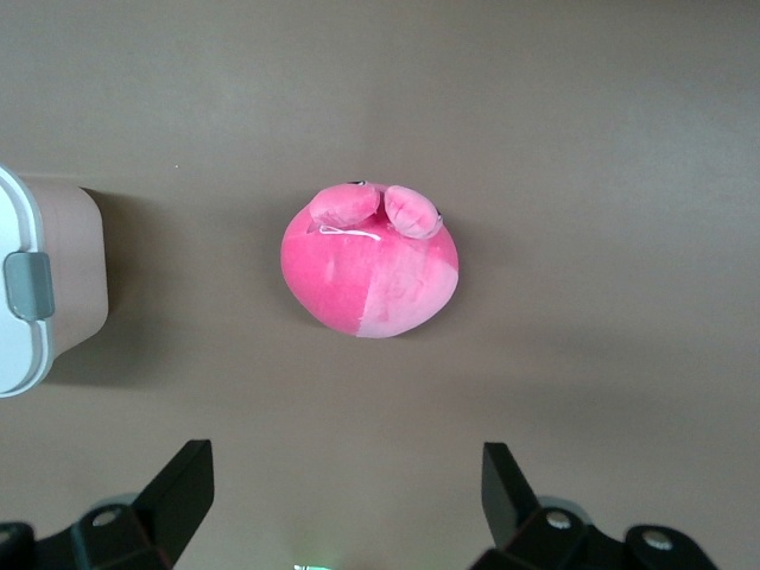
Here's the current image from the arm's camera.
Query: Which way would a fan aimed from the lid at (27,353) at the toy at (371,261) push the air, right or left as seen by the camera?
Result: right
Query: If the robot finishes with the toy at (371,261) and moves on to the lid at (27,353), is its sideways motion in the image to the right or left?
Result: left
